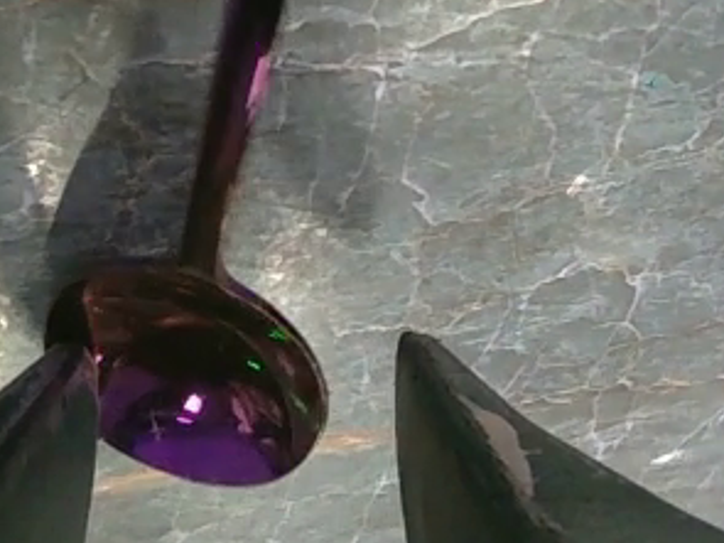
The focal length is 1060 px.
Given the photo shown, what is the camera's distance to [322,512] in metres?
0.21

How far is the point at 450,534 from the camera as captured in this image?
4.16 inches

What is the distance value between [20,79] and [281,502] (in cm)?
11.3

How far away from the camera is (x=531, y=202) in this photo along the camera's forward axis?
15.5cm

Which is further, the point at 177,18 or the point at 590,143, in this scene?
the point at 590,143

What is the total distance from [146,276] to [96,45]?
37 mm

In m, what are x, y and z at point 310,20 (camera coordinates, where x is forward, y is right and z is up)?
(0.117, -0.006, 0.028)

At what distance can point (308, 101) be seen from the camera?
0.412ft

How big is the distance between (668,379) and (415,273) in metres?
0.08

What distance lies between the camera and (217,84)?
0.12m

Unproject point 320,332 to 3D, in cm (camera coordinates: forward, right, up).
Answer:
(16.3, -0.7, -0.9)

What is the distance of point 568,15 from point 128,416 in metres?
0.08

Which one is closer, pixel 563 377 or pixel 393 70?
pixel 393 70

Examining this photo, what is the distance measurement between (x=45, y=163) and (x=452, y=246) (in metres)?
0.06

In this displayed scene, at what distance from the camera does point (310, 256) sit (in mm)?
148

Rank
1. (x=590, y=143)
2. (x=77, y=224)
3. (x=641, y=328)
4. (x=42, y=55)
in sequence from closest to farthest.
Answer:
(x=42, y=55) < (x=77, y=224) < (x=590, y=143) < (x=641, y=328)

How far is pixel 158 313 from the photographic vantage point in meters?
0.14

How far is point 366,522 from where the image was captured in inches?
8.62

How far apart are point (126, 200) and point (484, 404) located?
49 millimetres

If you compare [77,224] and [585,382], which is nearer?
[77,224]

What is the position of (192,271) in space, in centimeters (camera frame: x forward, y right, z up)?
(14.1, -2.3, 0.0)

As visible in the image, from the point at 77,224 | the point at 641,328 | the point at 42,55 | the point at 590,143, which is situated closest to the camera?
the point at 42,55

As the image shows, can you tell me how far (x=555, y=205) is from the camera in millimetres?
157
